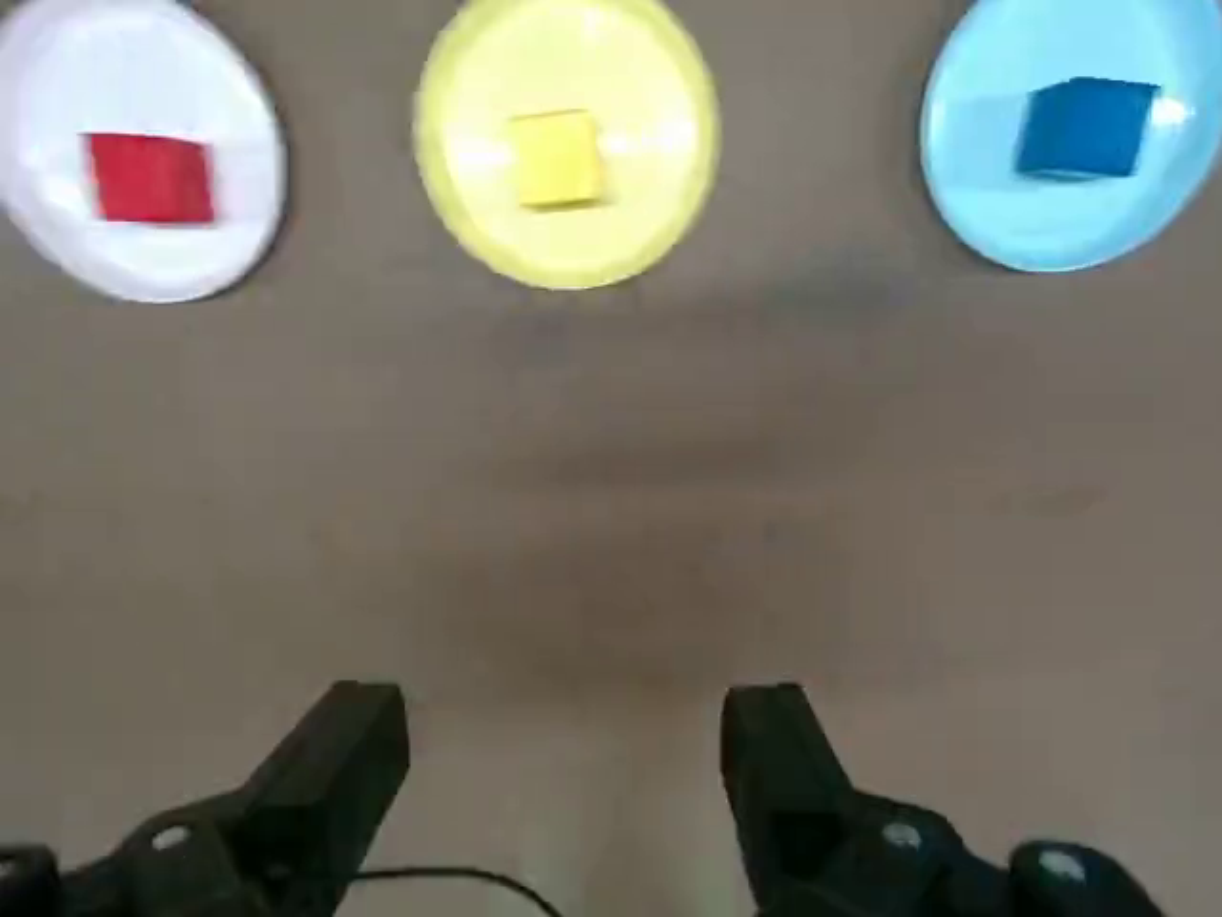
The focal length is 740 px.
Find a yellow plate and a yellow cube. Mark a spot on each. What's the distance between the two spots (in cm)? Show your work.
Yellow plate: pixel (461, 161), depth: about 47.3 cm
Yellow cube: pixel (556, 157), depth: about 43.0 cm
Offset in the image plane: about 6.7 cm
Depth offset = 47.3 - 43.0 = 4.3 cm
Total distance = sqrt(offset in the image plane^2 + depth offset^2) = sqrt(6.7^2 + 4.3^2) = 8.0 cm
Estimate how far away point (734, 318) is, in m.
0.51
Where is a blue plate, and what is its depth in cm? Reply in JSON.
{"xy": [978, 191], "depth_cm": 48.0}
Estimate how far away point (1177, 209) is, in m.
0.47
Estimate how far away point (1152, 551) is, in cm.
56.7
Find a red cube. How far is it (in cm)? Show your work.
Position in the image: (151, 176)
Edges: (149, 136), (149, 224)
Size in pixels = 224 - 136 = 88 px
True size: about 5.0 cm
Depth = focal length * true size / size in pixels = 740 * 5.0 / 88 = 42.0 cm
